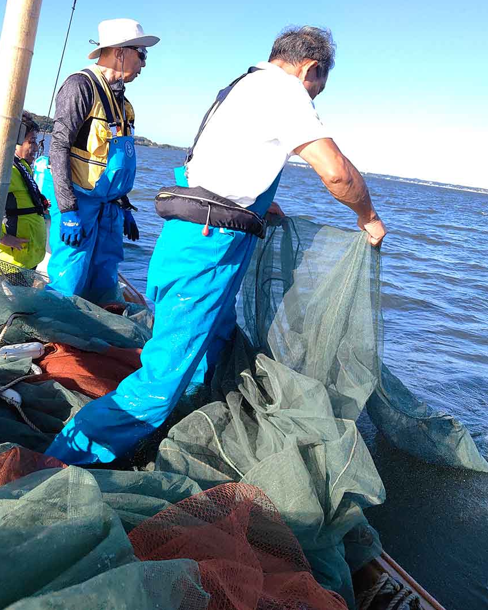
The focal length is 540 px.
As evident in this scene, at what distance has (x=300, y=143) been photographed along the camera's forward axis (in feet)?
8.13

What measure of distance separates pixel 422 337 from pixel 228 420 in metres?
5.54

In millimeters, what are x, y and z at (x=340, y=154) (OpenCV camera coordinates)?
(452, -710, 2512)

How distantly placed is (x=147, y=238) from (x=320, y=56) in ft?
38.1

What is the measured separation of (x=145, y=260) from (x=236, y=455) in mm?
9073

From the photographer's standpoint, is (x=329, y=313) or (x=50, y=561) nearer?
(x=50, y=561)

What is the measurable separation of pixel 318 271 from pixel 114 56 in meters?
2.30

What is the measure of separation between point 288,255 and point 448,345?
4816 millimetres

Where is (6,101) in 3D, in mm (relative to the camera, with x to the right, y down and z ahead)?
(-1597, -1368, 3494)

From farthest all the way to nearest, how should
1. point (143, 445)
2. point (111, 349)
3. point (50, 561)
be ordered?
1. point (111, 349)
2. point (143, 445)
3. point (50, 561)

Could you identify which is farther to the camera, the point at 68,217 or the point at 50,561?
the point at 68,217

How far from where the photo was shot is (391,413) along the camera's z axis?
3.78m

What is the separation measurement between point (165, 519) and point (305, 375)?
1436 millimetres

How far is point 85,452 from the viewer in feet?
8.75

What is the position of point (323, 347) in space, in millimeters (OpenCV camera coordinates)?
(446, 238, 3046)

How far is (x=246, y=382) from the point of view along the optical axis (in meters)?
2.95

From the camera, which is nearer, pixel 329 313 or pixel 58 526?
pixel 58 526

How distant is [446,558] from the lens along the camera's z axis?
10.8 ft

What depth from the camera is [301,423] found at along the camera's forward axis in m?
2.51

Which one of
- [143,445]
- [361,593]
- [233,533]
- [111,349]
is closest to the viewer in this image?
[233,533]

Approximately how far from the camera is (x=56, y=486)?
4.68 ft

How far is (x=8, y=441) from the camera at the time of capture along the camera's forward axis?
275 centimetres

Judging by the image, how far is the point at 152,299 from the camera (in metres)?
2.93
